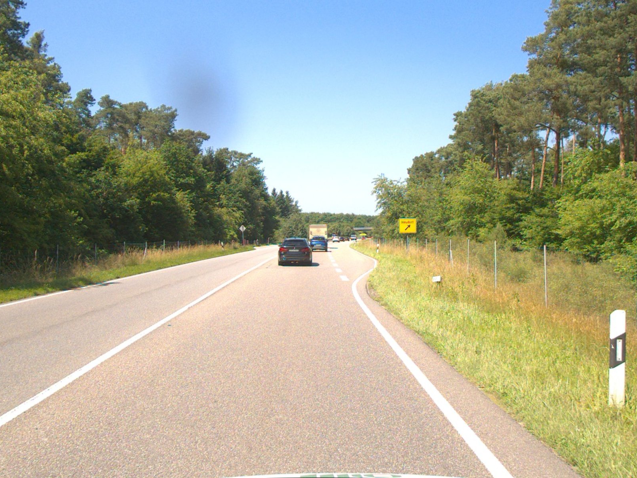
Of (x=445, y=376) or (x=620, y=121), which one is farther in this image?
(x=620, y=121)

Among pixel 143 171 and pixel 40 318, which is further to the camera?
pixel 143 171

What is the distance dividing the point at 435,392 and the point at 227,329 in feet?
16.5

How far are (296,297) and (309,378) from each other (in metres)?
9.44

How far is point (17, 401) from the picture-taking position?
594 centimetres

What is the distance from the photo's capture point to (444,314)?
1225 centimetres

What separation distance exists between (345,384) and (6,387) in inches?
135

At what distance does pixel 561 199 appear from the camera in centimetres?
4616

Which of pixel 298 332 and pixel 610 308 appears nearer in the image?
pixel 298 332

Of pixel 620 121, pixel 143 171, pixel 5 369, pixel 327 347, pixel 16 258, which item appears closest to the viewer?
pixel 5 369

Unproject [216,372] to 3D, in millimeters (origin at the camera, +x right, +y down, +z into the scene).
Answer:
(-1159, 1446, 7335)

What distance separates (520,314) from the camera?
11921 millimetres

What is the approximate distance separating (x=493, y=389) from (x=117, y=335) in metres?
5.97

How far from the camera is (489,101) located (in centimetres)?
7591

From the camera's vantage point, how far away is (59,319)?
463 inches

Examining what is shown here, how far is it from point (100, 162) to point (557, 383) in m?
55.6

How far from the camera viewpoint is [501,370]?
714 centimetres

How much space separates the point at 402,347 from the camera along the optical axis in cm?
914

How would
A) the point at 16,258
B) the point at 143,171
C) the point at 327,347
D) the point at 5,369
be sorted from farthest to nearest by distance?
the point at 143,171
the point at 16,258
the point at 327,347
the point at 5,369

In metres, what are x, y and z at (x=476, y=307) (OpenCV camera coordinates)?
(3.27, 1.35, 13.30)

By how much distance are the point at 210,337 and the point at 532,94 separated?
52097 millimetres

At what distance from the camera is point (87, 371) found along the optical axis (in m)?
7.36

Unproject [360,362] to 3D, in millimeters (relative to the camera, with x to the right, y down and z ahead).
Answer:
(523, 1454, 7939)
